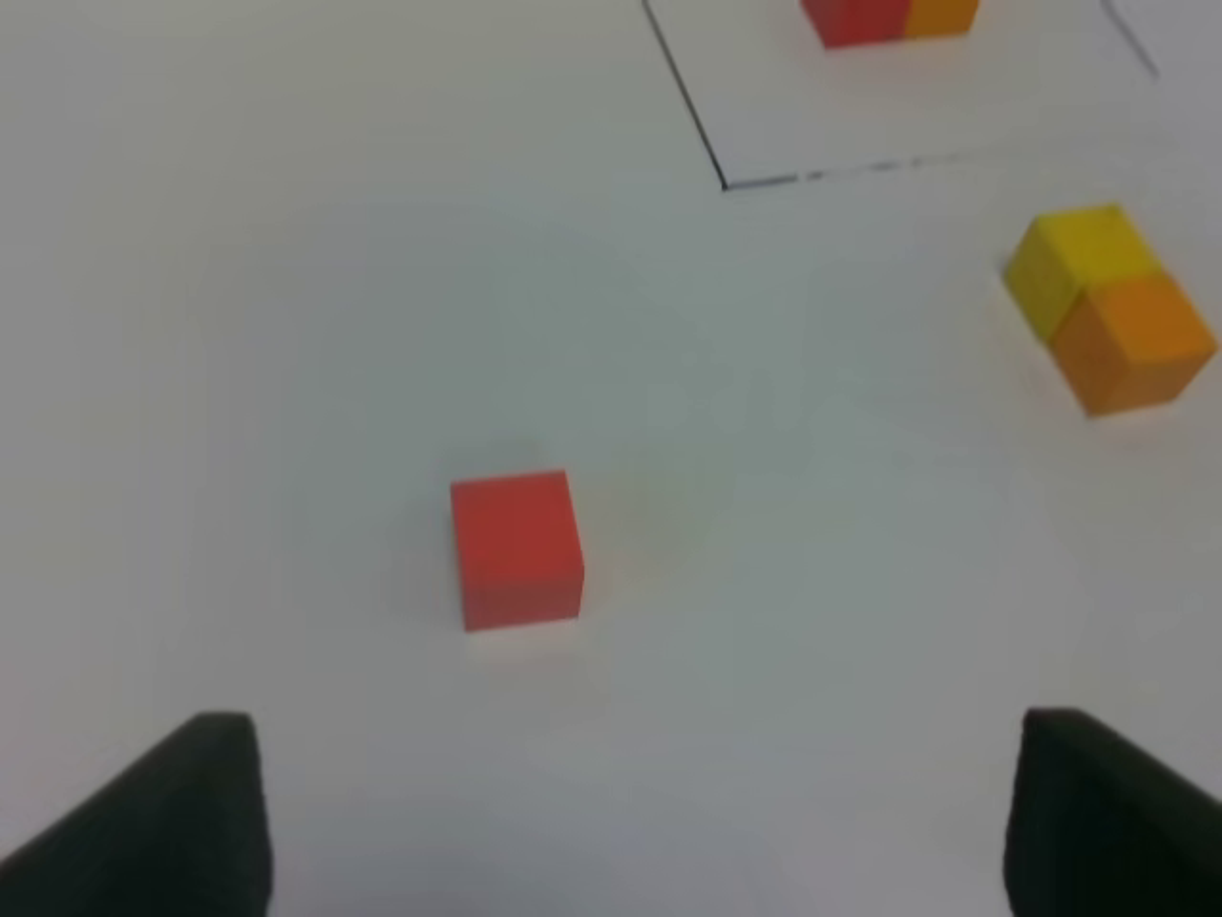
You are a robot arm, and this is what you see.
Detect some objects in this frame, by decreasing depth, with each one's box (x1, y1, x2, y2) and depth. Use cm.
yellow cube: [1004, 204, 1163, 342]; 46.5 cm
orange cube: [1050, 273, 1216, 415]; 44.3 cm
red cube: [451, 472, 584, 630]; 37.9 cm

